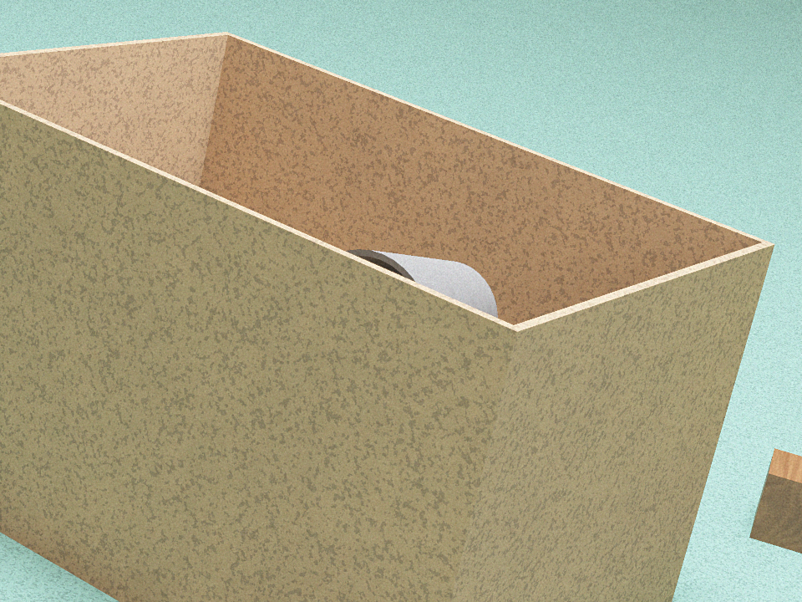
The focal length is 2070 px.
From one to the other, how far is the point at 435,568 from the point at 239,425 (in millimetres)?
121

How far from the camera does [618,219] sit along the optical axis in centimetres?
113.4

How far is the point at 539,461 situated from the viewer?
946mm

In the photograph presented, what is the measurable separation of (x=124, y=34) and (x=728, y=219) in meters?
0.645

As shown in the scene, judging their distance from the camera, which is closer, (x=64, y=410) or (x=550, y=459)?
(x=550, y=459)

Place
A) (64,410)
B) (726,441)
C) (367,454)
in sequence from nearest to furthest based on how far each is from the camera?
(367,454) → (64,410) → (726,441)

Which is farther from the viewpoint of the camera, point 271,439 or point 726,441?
point 726,441

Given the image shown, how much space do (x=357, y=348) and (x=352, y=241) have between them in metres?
0.316

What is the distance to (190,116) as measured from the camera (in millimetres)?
1267

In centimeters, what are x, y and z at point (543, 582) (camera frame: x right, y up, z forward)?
(6.9, -13.6, 100.1)

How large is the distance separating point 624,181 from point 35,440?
104.3 centimetres

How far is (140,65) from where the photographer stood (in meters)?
1.210

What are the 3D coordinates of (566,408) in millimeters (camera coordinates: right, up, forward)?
(76, -49, 949)

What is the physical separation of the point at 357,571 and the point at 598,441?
13.5 centimetres

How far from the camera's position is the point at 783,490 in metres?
1.263

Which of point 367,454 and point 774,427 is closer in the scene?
point 367,454

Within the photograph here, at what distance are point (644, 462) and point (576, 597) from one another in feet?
0.249

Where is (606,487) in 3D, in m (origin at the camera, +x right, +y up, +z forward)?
(0.101, -0.092, 1.022)

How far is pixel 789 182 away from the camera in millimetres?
2131

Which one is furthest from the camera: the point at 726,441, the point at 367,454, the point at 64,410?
the point at 726,441

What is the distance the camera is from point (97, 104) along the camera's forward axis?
1.191m

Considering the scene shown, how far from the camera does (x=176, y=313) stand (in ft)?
3.238

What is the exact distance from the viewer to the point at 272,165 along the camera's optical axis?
126.5 cm
